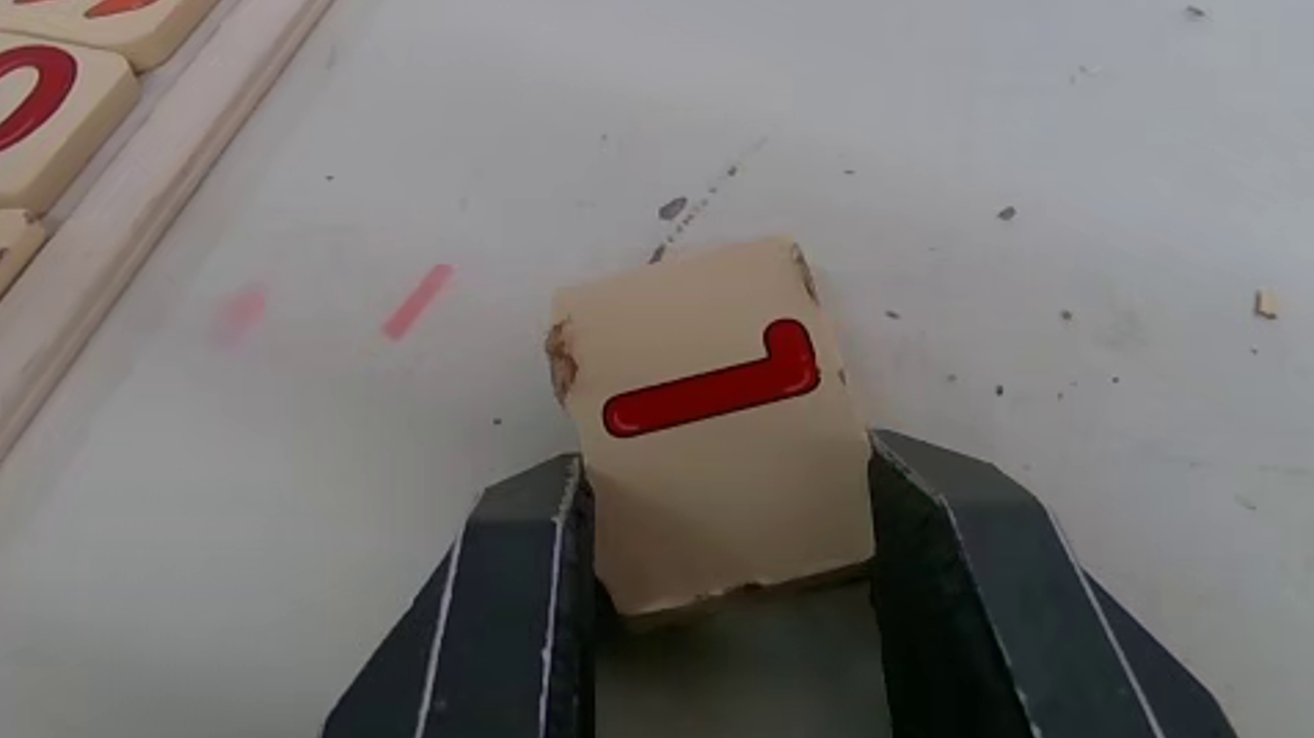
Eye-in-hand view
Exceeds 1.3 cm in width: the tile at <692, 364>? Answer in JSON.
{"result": true}

